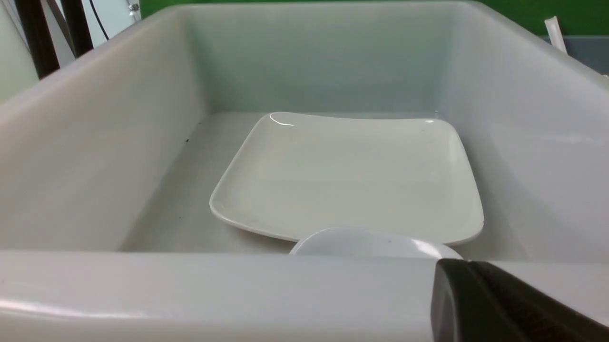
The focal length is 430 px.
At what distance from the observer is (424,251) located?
30.7cm

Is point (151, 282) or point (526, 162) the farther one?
point (526, 162)

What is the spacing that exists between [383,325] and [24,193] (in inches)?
9.81

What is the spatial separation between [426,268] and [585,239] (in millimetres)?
191

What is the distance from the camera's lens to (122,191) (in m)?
0.39

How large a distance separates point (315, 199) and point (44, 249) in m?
0.23

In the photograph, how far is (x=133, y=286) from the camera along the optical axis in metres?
0.15

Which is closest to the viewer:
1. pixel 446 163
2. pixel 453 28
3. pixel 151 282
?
pixel 151 282

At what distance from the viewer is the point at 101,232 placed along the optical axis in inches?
13.85

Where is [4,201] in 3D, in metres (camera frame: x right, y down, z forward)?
(-0.179, 0.015, 0.256)

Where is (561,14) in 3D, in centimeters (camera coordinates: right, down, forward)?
(35.4, -22.6, 59.8)

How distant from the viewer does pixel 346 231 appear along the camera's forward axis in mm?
323

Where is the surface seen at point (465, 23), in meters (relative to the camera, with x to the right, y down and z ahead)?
(0.194, -0.186, 0.527)

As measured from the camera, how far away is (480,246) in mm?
363

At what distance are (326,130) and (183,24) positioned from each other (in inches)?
8.93

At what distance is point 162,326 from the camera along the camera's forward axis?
0.450 ft

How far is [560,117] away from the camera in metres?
0.32

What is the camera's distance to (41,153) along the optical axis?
0.29 meters

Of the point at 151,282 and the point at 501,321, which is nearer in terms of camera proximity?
the point at 501,321

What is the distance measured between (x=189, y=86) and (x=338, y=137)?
206 millimetres

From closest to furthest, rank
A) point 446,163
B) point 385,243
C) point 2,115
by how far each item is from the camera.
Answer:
point 2,115 → point 385,243 → point 446,163

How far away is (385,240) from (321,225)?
85 millimetres
